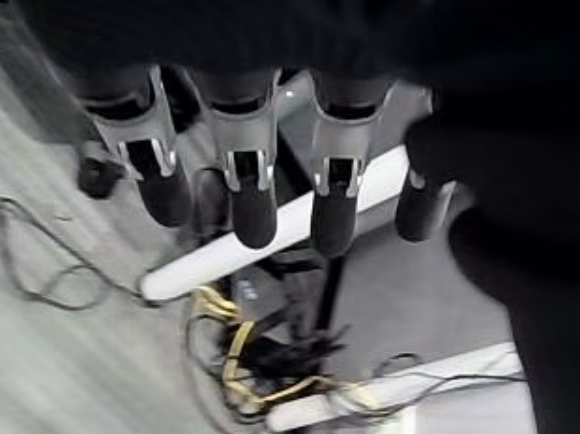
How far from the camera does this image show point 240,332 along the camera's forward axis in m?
0.978

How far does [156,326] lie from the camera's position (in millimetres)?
907

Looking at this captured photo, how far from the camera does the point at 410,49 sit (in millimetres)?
59

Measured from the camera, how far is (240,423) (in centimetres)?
97.2

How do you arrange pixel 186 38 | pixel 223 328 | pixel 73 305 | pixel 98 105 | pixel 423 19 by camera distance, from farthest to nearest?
1. pixel 223 328
2. pixel 73 305
3. pixel 98 105
4. pixel 186 38
5. pixel 423 19

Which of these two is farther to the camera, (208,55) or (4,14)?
(4,14)

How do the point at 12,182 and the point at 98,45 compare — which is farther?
the point at 12,182

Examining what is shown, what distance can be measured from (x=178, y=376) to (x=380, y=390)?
33.2 centimetres

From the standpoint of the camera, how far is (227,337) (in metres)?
1.015

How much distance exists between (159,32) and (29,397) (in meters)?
0.716

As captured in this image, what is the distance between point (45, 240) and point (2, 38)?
1.004 feet

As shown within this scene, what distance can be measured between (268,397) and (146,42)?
3.273 feet

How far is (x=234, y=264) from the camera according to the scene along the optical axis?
0.862 meters

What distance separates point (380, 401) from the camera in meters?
0.933

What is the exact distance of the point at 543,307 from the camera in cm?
6.0

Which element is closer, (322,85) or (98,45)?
(98,45)

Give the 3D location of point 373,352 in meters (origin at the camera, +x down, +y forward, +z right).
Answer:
(0.267, 1.122, 0.163)

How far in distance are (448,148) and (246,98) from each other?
0.293ft

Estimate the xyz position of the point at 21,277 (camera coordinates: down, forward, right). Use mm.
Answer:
(79, 743, -337)

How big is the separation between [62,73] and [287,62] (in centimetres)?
3.8

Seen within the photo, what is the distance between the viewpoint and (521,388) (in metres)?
0.895

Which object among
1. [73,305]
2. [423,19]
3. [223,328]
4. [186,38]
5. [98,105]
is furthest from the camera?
[223,328]

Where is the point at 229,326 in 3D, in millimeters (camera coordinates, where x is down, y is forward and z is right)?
(195, 1024, -110)
